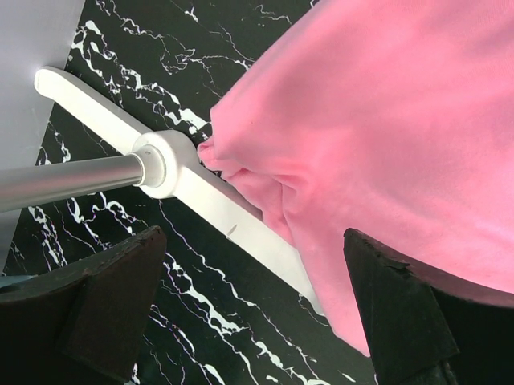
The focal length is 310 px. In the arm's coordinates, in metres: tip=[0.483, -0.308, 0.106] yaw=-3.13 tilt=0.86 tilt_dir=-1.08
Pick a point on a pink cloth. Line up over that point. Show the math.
Pink cloth: at (385, 120)
Where the gripper would land: (297, 216)
Error right in the picture ~ 0.050 m
Error up in the picture ~ 0.058 m
Picture right, in the arm's axes = (cos(yaw), sin(yaw)) = (cos(-3.13), sin(-3.13)) = (-1.000, -0.012)
Picture up, in the arm's axes = (-sin(yaw), cos(yaw)) = (0.012, -1.000)
Move = error right * picture right + error up * picture up = 0.050 * (-1.000, -0.012) + 0.058 * (0.012, -1.000) = (-0.049, -0.059) m
New position = tip + move = (0.483, -0.308) + (-0.049, -0.059) = (0.434, -0.367) m
Length of the move = sqrt((-0.049)**2 + (-0.059)**2) = 0.077 m
Lined up before the move (within 0.02 m)? 0.077 >= 0.02, so no
